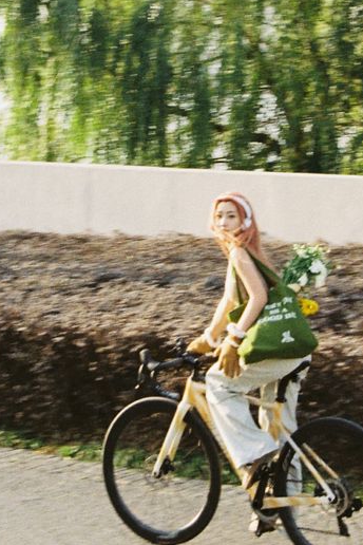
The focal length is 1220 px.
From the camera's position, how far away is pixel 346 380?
623 centimetres

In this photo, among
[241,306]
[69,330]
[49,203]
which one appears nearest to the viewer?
[241,306]

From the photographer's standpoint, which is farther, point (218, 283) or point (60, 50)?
point (60, 50)

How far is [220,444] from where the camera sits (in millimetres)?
5477

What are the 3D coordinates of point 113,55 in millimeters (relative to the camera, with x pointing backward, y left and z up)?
(-13465, 749, 2388)

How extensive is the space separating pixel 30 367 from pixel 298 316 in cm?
264

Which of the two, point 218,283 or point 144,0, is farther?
point 144,0

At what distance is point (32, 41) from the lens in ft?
45.4

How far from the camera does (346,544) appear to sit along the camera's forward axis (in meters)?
5.18

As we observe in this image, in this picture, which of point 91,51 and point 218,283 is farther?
point 91,51

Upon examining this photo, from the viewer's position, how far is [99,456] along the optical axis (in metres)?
6.91

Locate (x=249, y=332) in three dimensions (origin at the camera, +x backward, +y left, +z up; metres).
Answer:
(-5.13, -0.29, -0.25)

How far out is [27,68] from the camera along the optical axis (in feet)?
45.8

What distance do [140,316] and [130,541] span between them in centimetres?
196

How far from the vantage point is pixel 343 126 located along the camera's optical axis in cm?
1316

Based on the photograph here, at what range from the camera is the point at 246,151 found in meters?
13.3

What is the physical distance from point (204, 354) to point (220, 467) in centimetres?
52

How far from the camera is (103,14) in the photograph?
13.5 meters

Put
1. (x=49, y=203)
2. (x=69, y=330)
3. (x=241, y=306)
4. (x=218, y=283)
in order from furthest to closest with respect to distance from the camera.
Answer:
(x=49, y=203), (x=218, y=283), (x=69, y=330), (x=241, y=306)

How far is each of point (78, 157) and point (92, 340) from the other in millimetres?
7229

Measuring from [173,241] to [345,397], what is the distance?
468 centimetres

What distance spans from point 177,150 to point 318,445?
346 inches

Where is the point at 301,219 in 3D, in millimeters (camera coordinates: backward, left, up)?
(-10865, -1064, 473)
